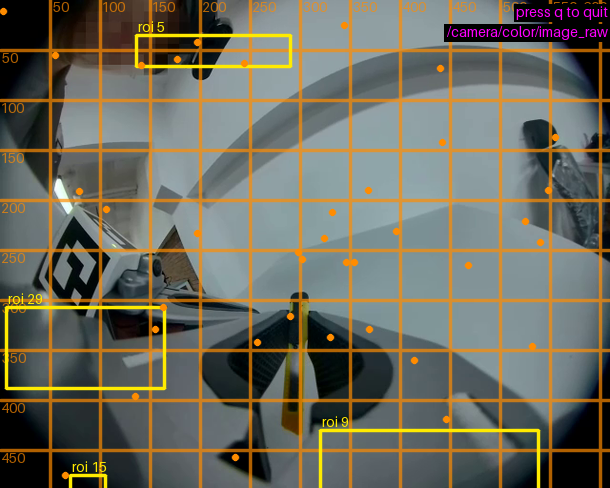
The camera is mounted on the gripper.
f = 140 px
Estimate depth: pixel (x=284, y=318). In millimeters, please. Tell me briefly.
In camera coordinates, pixel (x=284, y=318) has a depth of 98 mm.
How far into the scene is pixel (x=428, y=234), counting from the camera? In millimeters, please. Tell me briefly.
Pixel (x=428, y=234) sits 373 mm from the camera.
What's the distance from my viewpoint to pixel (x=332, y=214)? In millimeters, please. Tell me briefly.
Pixel (x=332, y=214) appears at a camera distance of 737 mm.
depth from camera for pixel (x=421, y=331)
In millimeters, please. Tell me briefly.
Pixel (x=421, y=331) sits 144 mm from the camera.
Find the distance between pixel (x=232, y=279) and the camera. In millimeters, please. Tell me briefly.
The depth of pixel (x=232, y=279) is 1158 mm.
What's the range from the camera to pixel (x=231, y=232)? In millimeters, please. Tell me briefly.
Looking through the camera, pixel (x=231, y=232) is about 1073 mm away.
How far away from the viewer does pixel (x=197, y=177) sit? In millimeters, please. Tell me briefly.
Pixel (x=197, y=177) has a depth from the camera of 846 mm.
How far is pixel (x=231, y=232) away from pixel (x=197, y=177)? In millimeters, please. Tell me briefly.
In the real scene, pixel (x=231, y=232) and pixel (x=197, y=177) are separated by 483 mm, point to point.
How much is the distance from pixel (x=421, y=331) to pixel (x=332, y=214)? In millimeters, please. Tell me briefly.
The estimated distance from pixel (x=332, y=214) to pixel (x=421, y=331) is 646 mm.
